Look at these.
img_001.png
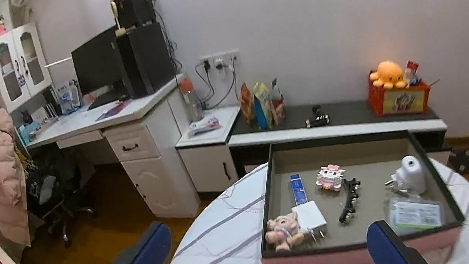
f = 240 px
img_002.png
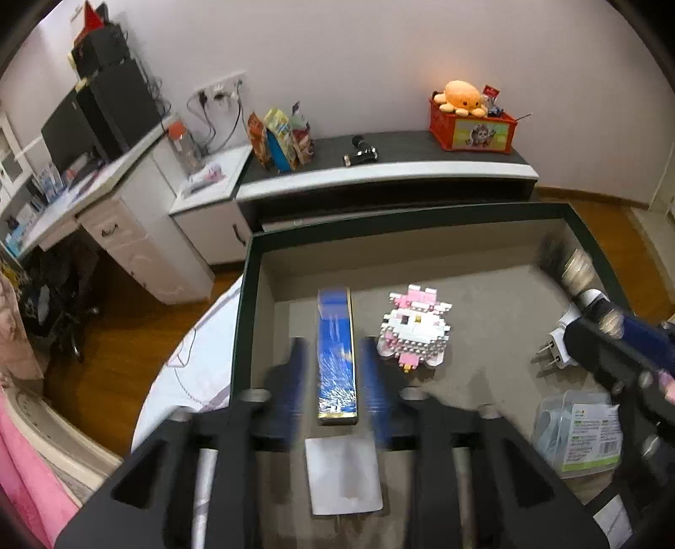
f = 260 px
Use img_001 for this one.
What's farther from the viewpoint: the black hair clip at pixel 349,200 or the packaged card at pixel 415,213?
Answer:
The black hair clip is more distant.
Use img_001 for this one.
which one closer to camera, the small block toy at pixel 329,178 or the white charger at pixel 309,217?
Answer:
It's the white charger.
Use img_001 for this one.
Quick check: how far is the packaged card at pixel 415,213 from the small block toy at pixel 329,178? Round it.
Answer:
It comes to 16 centimeters.
